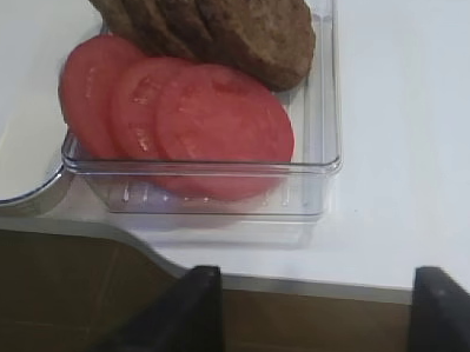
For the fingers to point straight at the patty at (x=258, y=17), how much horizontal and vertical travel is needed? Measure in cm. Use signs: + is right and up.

(-3.5, +3.8)

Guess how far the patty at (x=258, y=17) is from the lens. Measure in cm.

34.7

